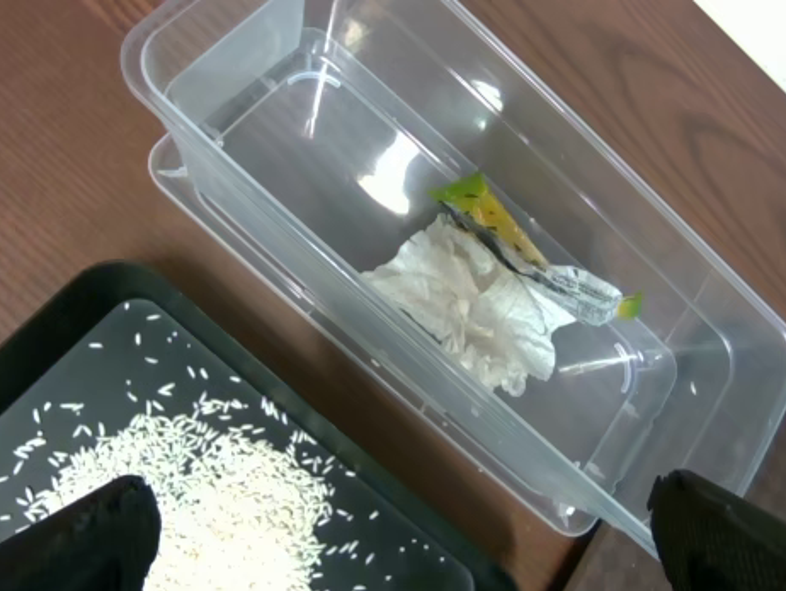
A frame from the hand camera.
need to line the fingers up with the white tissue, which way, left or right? Right
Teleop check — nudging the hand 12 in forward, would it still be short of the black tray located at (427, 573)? No
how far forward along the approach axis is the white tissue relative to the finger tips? 7.8 in
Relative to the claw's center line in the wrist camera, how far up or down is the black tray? Down: 7.5 in
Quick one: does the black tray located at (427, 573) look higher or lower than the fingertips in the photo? Lower
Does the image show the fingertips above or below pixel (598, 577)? Above
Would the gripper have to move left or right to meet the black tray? Right
